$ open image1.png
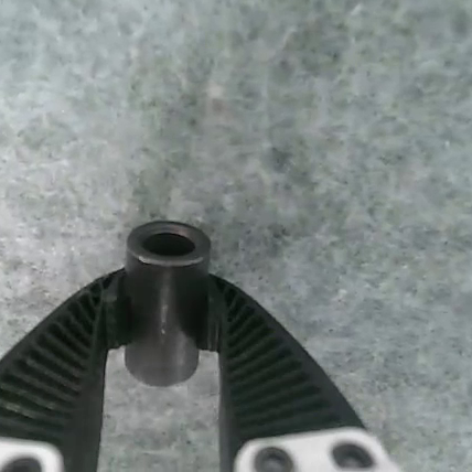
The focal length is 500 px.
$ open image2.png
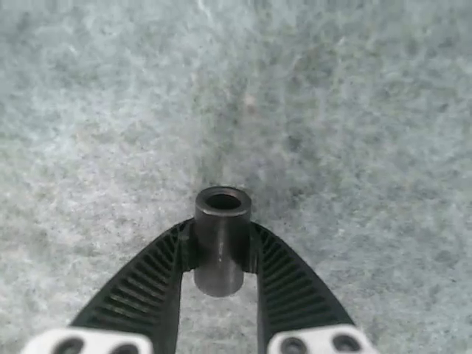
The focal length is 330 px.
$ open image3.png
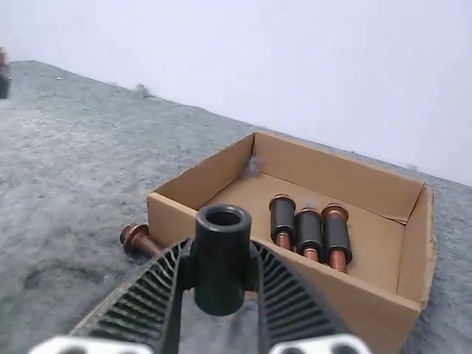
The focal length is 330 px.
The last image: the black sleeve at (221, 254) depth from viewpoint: 10.3 centimeters
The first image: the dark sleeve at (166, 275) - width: 2.1 centimeters
